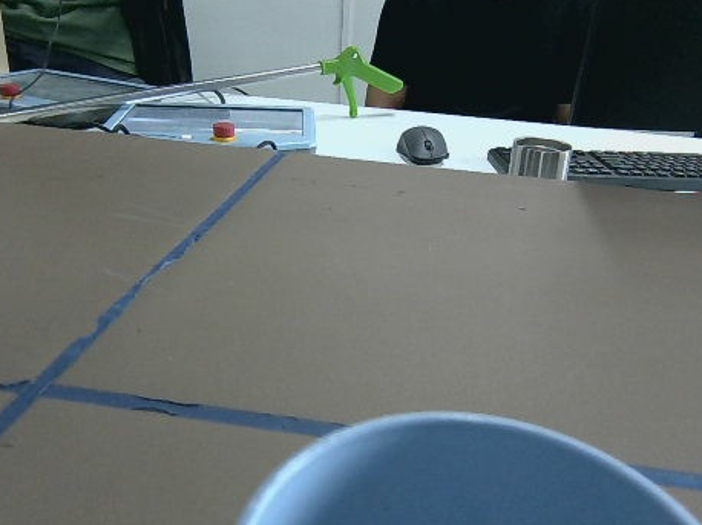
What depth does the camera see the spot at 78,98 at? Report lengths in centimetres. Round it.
Approximately 114 centimetres
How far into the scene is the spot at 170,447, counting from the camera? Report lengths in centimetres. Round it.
Approximately 29 centimetres
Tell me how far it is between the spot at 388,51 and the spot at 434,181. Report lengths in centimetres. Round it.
Approximately 96 centimetres
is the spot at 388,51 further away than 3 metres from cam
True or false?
False
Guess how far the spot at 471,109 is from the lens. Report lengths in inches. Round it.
Approximately 58 inches
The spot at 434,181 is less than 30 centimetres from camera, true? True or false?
False
